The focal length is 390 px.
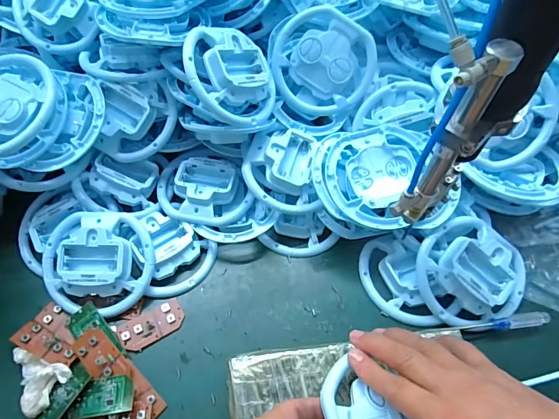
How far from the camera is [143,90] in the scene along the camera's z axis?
0.382m

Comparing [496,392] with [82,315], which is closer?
[496,392]

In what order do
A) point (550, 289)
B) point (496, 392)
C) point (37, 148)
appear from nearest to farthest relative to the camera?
point (496, 392) → point (37, 148) → point (550, 289)

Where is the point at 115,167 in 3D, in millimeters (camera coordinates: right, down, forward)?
(-174, -45, 407)

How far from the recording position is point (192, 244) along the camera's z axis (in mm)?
395

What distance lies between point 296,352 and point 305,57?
11.28 inches

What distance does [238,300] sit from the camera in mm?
382

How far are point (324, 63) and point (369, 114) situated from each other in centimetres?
7.1

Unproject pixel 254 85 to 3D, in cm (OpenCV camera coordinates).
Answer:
(-2.4, -11.7, 37.0)

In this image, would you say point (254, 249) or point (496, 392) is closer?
point (496, 392)

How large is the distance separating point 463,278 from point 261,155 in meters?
0.219

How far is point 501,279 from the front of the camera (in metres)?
0.373

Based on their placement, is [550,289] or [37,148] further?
[550,289]

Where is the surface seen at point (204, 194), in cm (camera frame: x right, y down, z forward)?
(-7.6, -1.5, 39.6)

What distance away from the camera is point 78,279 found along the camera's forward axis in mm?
348

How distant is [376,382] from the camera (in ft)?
0.931

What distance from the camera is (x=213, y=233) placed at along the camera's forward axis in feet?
1.289

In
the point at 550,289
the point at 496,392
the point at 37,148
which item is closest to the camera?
the point at 496,392

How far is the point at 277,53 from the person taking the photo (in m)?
0.408

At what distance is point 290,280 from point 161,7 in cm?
28.9

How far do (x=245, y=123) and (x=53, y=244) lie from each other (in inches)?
8.53

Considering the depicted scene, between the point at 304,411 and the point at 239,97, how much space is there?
0.268 meters

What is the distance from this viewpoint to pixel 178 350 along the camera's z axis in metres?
0.353
